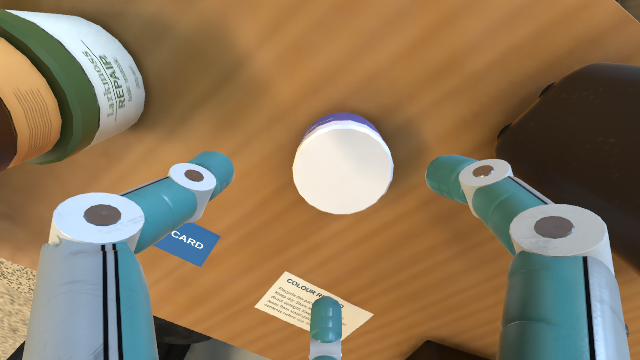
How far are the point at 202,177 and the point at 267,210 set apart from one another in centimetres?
16.5

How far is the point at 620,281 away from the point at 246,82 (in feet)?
1.43

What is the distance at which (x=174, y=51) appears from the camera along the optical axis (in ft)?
0.64

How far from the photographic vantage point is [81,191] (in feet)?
0.84

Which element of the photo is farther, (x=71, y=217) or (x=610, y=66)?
(x=610, y=66)

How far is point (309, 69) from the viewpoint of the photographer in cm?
19.8

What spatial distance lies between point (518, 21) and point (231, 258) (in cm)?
32.1

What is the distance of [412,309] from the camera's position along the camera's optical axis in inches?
12.71

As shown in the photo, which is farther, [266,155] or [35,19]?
[266,155]

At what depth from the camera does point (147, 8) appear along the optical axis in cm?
18.3

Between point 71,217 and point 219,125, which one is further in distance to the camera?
point 219,125

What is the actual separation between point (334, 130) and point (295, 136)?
2.13 inches

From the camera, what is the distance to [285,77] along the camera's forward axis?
0.661 ft

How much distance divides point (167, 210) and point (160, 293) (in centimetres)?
31.2

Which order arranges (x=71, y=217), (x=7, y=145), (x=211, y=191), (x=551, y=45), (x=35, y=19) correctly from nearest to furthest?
(x=71, y=217)
(x=211, y=191)
(x=7, y=145)
(x=35, y=19)
(x=551, y=45)

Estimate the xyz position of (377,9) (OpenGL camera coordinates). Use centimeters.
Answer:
(3.9, 11.5, -17.9)

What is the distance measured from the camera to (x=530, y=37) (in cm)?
18.4

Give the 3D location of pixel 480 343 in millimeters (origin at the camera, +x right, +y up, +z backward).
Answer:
(211, -215, -351)

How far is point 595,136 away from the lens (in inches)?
5.38

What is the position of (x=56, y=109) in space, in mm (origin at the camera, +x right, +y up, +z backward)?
(-144, 38, -145)

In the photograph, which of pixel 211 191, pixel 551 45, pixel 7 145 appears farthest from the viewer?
pixel 551 45

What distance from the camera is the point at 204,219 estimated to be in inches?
10.54

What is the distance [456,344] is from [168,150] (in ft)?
1.36
